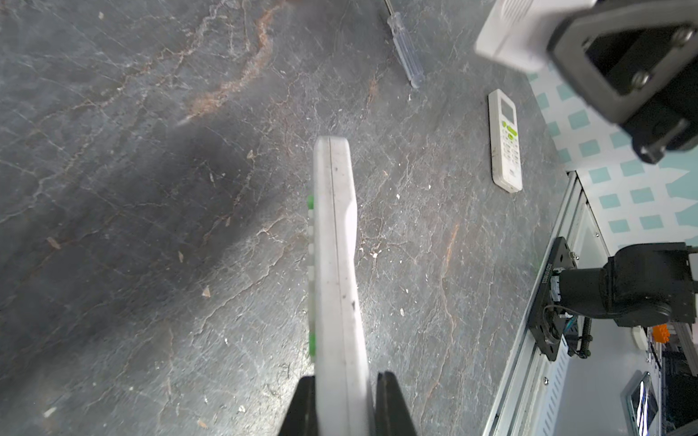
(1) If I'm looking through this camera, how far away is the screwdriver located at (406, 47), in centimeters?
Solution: Roughly 34.8 centimeters.
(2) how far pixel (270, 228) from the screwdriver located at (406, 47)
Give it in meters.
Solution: Roughly 0.264 meters.
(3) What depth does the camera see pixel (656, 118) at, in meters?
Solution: About 0.172 meters from the camera.
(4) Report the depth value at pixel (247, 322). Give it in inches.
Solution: Close to 7.3 inches.
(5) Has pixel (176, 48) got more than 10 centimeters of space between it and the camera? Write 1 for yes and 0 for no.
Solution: 1
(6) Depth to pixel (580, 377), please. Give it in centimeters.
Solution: 46.7 centimeters from the camera.
